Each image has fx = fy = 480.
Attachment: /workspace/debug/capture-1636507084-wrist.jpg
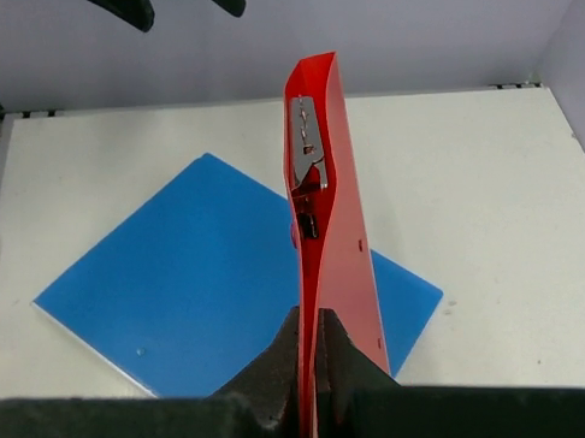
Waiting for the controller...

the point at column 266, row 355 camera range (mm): 101
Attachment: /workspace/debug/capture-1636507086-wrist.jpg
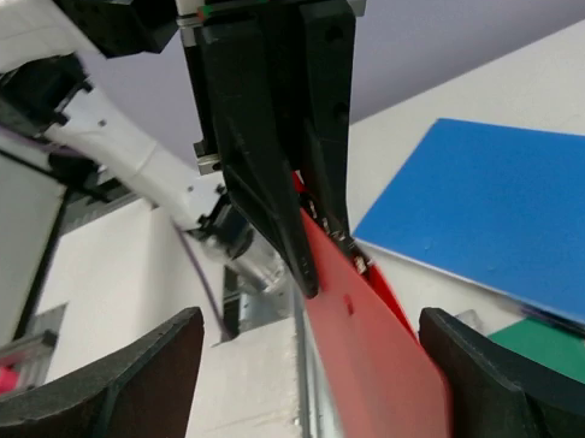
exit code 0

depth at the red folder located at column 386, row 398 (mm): 174
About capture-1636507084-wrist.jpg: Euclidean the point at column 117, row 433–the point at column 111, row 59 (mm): 622
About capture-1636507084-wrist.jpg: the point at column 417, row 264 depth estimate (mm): 493
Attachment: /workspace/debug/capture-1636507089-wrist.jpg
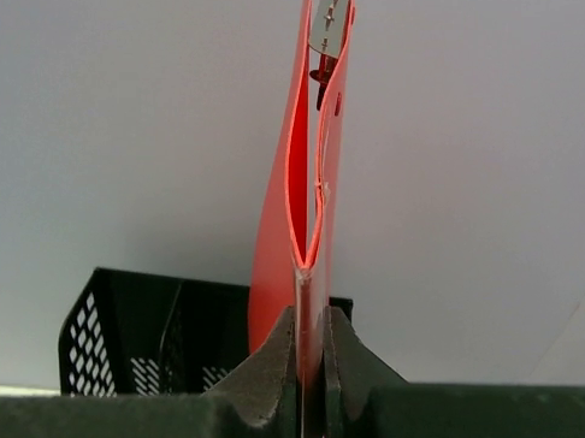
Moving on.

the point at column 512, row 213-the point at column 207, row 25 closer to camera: point at column 207, row 25
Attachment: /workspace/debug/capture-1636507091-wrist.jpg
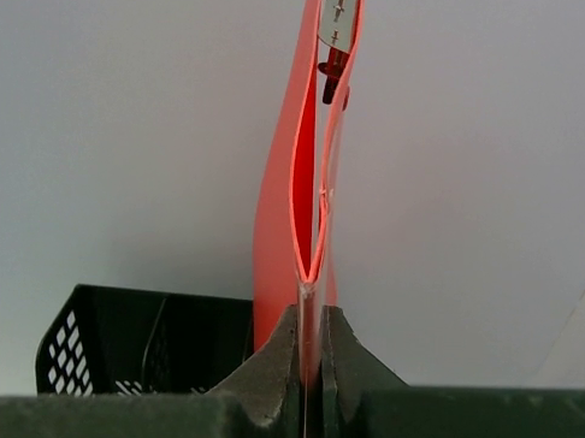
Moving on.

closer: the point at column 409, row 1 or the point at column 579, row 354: point at column 409, row 1
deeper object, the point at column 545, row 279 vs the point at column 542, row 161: point at column 545, row 279
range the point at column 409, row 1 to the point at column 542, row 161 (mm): 187
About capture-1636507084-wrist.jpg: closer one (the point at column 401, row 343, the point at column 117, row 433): point at column 117, row 433
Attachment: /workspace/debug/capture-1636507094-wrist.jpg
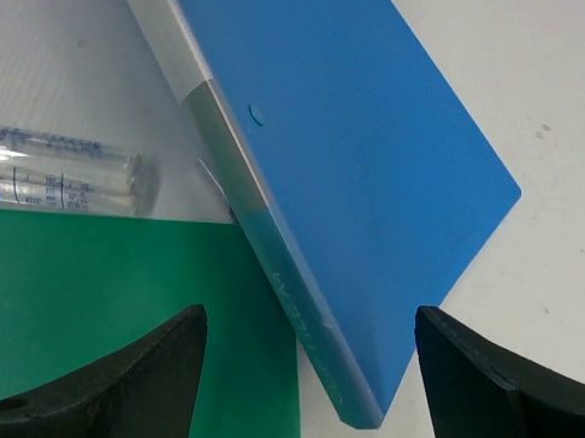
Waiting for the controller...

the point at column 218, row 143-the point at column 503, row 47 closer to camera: point at column 218, row 143
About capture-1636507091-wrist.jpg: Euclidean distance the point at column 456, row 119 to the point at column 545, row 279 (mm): 217
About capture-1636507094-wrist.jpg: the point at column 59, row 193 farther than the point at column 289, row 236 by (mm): 57
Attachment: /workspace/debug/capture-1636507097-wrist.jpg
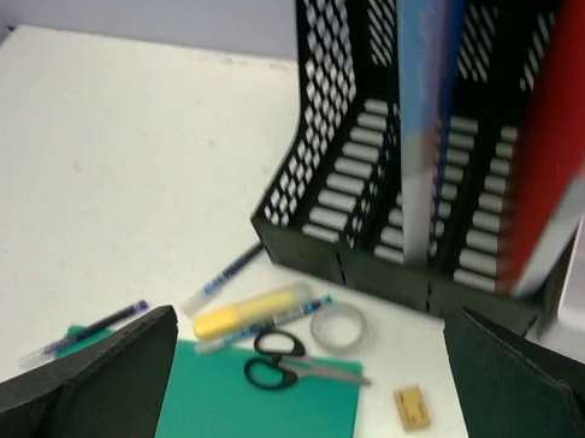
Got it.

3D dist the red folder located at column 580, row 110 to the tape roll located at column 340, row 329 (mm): 280
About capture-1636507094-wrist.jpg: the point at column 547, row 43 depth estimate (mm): 378
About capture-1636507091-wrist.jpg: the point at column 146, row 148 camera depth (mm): 414
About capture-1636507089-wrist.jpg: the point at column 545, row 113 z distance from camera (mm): 394
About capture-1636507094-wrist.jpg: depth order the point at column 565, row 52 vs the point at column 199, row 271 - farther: point at column 565, row 52
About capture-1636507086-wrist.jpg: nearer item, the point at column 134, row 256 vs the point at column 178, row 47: point at column 178, row 47
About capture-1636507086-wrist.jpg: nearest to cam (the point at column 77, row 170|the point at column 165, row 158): point at column 165, row 158
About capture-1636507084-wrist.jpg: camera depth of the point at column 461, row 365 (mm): 436
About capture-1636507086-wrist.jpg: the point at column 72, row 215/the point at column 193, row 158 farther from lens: point at column 72, row 215
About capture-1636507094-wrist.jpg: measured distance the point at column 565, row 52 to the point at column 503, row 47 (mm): 68
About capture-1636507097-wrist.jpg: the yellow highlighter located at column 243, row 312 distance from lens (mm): 458
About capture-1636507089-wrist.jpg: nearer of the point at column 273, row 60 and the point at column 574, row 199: point at column 273, row 60
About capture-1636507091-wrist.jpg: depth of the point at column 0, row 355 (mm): 551
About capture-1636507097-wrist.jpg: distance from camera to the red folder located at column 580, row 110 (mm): 230
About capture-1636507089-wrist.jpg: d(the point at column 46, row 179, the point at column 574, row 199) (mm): 498
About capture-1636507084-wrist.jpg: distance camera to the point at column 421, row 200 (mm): 536
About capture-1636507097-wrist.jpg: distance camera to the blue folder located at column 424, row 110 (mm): 240
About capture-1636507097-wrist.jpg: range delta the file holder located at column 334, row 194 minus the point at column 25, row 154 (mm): -143
